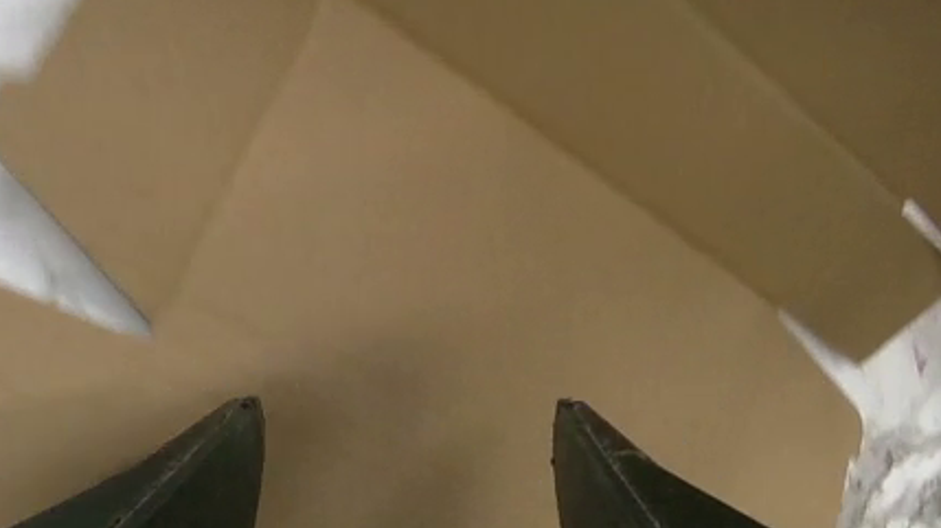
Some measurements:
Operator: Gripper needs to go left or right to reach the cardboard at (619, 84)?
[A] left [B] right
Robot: [B]
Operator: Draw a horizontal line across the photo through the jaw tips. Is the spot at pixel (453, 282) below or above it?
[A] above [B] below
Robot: [A]
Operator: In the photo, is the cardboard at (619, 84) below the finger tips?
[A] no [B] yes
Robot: [A]
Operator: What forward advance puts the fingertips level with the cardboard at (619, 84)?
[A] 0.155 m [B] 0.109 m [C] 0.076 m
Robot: [B]
